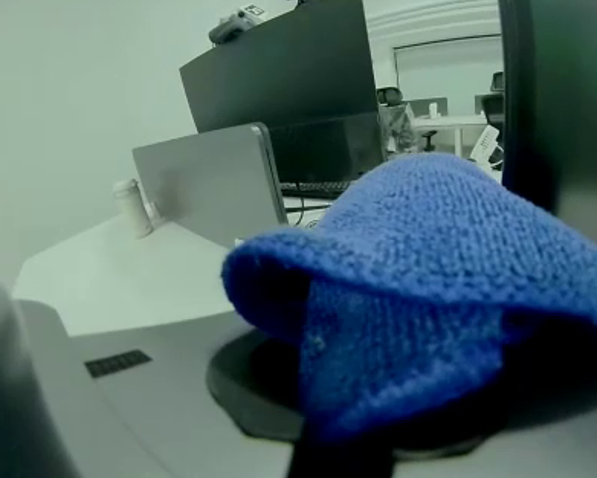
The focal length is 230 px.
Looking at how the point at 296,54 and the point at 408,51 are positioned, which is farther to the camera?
the point at 408,51

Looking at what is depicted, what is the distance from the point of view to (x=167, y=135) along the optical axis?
1.499 meters

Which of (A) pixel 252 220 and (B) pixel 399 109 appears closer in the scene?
(A) pixel 252 220

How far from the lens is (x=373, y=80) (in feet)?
1.014

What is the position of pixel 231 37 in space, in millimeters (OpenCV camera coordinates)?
(-195, -454, 429)

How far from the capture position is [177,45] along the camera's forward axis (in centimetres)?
132.7

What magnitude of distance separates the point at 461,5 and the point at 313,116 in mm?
2627

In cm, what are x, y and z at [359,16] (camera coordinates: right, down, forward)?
(7.5, -35.3, 25.1)

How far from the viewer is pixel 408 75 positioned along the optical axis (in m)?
2.312

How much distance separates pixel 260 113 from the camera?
1.664 ft

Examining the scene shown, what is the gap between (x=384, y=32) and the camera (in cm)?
201.5

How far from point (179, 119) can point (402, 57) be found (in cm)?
280.5

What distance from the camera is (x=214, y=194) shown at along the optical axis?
44.2cm

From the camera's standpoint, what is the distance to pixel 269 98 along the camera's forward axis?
0.464 meters

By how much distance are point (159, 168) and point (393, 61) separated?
121.56 inches

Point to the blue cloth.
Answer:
[443,272]

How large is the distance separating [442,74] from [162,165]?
317.4 centimetres

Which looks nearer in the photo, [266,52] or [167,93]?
[266,52]
